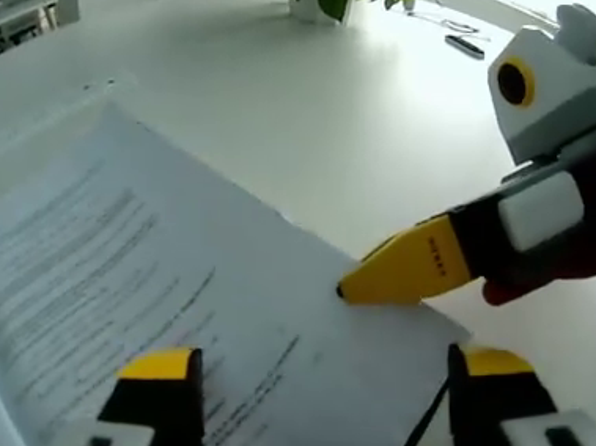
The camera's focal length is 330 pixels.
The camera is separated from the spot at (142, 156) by 240 millimetres.
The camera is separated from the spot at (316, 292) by 162 millimetres.
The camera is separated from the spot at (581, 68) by 93 millimetres.
